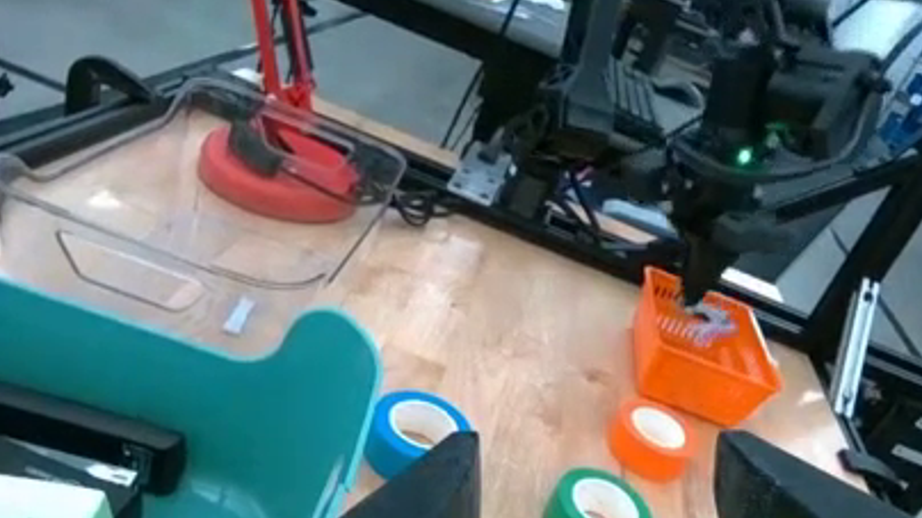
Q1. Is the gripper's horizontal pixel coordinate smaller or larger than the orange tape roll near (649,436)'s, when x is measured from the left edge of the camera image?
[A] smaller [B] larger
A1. A

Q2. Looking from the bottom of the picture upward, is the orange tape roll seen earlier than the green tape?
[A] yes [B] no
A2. B

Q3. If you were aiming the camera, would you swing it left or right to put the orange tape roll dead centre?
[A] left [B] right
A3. B

